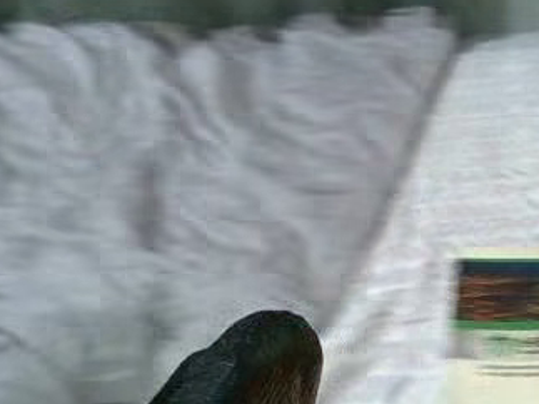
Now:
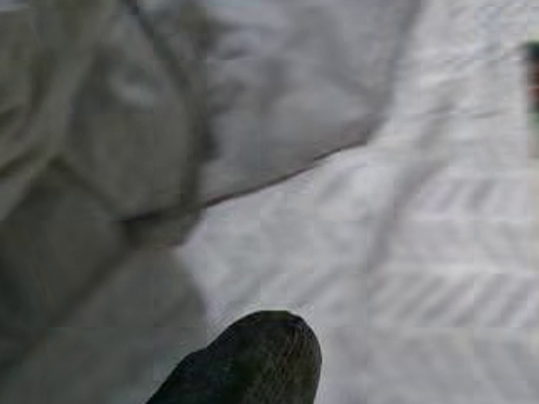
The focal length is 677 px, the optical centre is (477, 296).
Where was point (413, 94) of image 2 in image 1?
[357, 303]
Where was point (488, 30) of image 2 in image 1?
[430, 249]
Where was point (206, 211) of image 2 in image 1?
hidden
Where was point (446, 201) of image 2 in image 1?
[368, 395]
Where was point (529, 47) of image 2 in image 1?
[462, 263]
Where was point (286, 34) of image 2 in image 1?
[262, 256]
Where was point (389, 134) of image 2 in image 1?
[332, 337]
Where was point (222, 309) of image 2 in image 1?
out of view
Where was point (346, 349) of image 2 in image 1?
out of view
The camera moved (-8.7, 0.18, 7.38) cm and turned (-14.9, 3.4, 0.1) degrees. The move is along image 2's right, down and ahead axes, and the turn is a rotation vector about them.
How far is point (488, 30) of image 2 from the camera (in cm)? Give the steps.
Same point in image 1: (430, 249)
Lens distortion: small
Without the rotation = (430, 249) rotated by (14.9, -3.4, -0.1) degrees = (385, 64)
Parallax in x = 385 - 488 = -103 px
Pixels from centre = 385 - 477 = -92 px
Depth = (focal length * move right - pixels from centre * move ahead) / parallax = (677 * (-8.7) - (-92) * 7.38) / (-103) = (-5889.9 - (-678.96)) / (-103) = -5210.94 / (-103) = 50.6 cm
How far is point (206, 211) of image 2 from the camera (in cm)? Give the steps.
Same point in image 1: hidden, so can't triangulate
Estimated depth: about 39.7 cm
